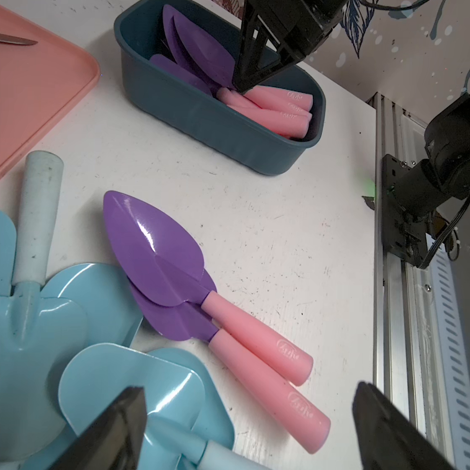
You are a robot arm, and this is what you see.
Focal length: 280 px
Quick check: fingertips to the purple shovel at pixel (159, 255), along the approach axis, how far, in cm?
14.1 centimetres
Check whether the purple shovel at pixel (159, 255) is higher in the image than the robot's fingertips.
yes
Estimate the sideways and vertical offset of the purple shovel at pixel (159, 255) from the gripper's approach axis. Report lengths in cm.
left by 7.6 centimetres / down by 3.1 centimetres
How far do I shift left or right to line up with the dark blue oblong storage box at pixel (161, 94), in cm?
left by 9.2 centimetres
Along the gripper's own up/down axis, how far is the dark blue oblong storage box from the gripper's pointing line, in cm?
up by 7.8 centimetres
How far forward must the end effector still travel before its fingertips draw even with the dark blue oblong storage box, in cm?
26.3 centimetres
